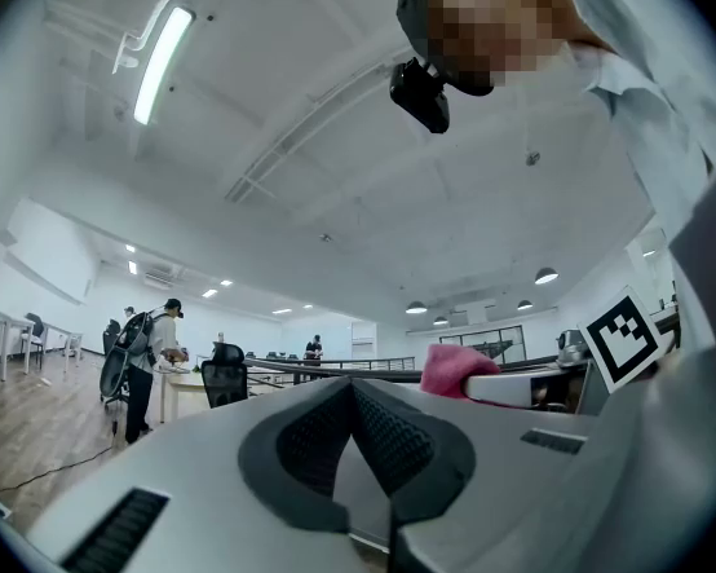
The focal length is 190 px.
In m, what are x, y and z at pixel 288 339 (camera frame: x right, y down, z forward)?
(-2.290, 1.777, 6.198)

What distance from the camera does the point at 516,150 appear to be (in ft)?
6.65

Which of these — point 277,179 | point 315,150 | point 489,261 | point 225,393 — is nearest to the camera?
point 225,393

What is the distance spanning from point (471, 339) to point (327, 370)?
6050mm

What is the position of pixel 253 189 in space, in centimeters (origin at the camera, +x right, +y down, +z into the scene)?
(-169.4, -157.5, 274.7)

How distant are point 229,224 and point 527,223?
19.397ft

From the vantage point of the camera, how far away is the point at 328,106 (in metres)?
1.62

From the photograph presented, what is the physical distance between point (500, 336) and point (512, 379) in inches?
284.93

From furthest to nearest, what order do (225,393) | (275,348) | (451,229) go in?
(275,348) → (451,229) → (225,393)

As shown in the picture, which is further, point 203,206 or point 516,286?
point 516,286

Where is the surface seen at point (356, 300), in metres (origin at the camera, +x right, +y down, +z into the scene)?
(-0.051, 0.378, 5.148)

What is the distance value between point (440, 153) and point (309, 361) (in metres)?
4.53

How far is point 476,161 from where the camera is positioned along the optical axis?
2329 millimetres

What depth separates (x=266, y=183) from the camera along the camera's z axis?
2675 millimetres

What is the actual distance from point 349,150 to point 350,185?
0.62 m

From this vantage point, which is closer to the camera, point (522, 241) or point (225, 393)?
point (225, 393)

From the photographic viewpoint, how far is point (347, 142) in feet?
7.13

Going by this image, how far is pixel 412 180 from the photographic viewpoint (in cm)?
279.9

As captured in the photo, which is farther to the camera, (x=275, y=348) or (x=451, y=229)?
(x=275, y=348)

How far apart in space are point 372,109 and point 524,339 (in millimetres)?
7224

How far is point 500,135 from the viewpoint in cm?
186.3

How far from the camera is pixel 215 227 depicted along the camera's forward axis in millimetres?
2502

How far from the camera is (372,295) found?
5780 mm
